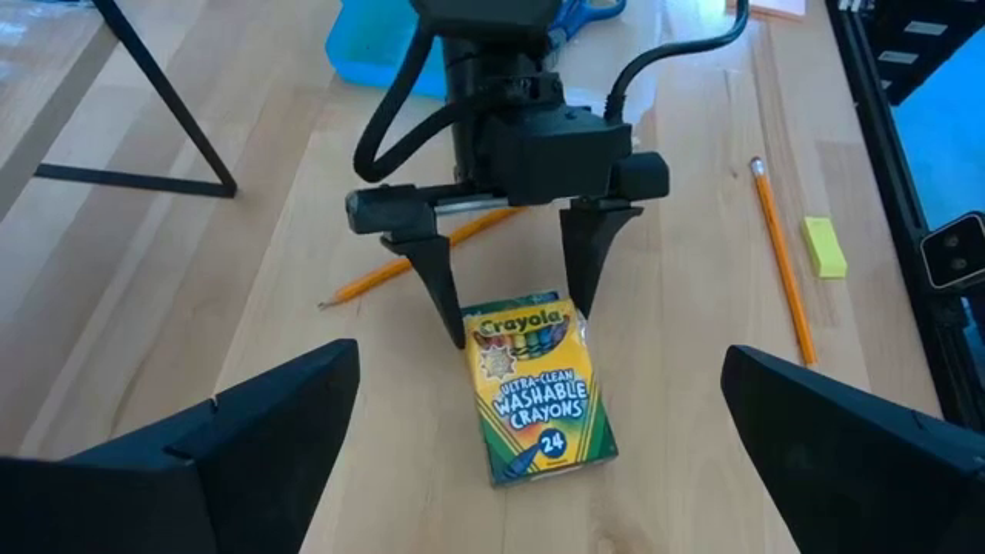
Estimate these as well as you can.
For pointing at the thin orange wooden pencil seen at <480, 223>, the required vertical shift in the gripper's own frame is down.
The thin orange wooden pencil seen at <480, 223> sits 27 cm from the gripper's fingertips.
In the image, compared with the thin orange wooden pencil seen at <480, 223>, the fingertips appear lower.
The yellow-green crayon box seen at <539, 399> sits 18 cm from the gripper's fingertips.
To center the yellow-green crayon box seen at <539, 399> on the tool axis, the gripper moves 1 cm to the right and 10 cm down.
